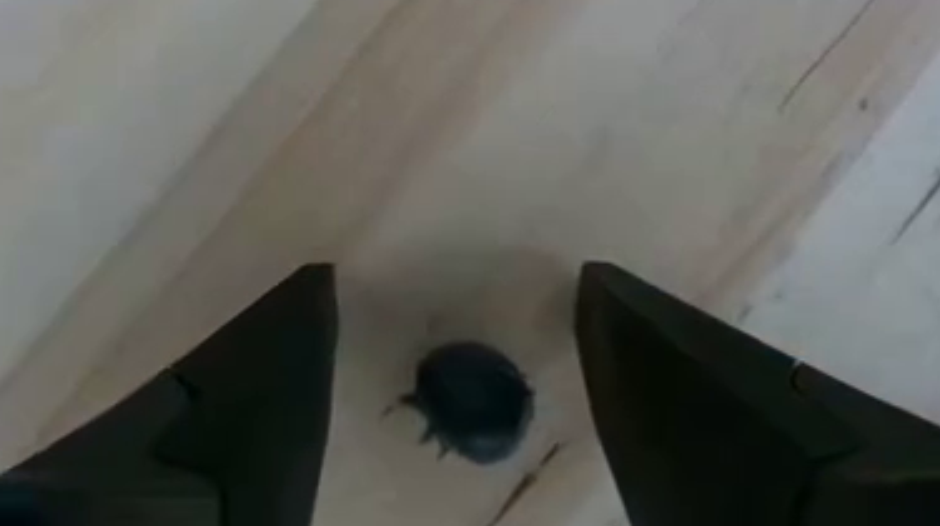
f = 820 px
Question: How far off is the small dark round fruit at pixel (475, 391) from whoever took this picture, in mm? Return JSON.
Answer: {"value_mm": 101}

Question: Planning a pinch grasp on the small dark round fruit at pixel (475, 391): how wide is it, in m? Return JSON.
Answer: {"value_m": 0.015}

